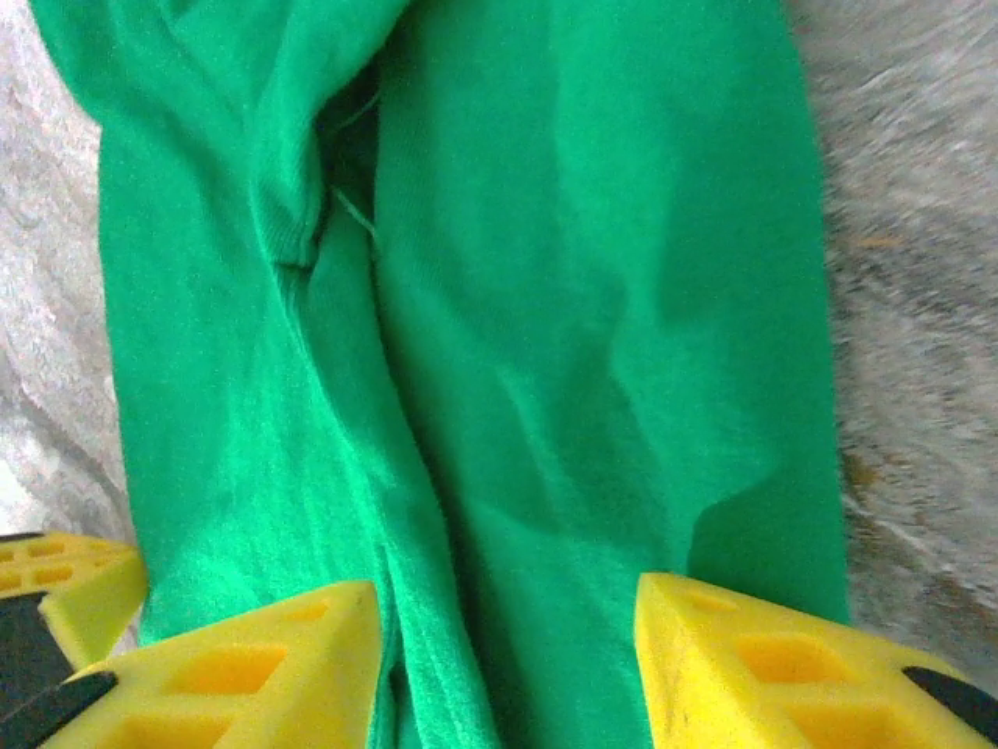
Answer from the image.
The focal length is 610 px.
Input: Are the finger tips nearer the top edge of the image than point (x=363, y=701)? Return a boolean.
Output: True
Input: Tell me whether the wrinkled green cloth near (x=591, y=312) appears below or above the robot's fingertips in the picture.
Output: Above
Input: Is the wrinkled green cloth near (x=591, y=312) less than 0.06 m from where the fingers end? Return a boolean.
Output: True
